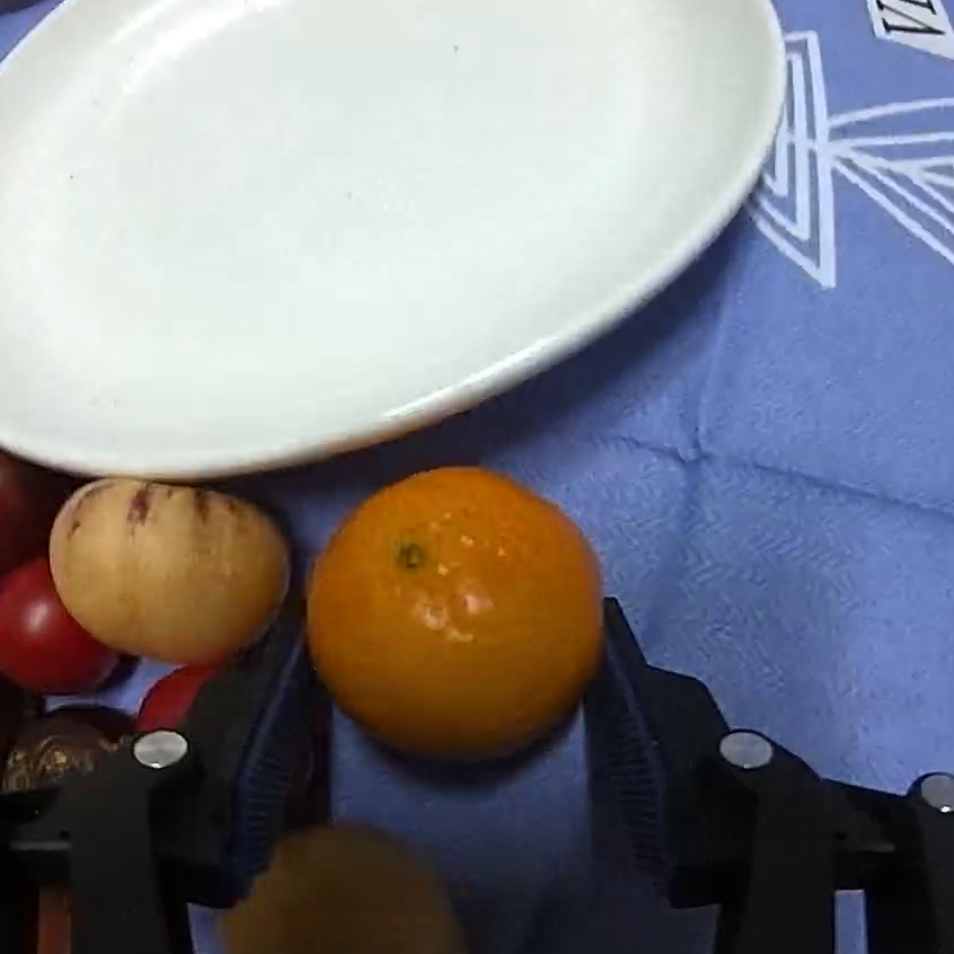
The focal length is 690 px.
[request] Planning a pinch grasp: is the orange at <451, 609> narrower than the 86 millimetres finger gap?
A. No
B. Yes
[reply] B
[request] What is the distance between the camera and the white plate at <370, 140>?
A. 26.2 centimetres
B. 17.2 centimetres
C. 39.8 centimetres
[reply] B
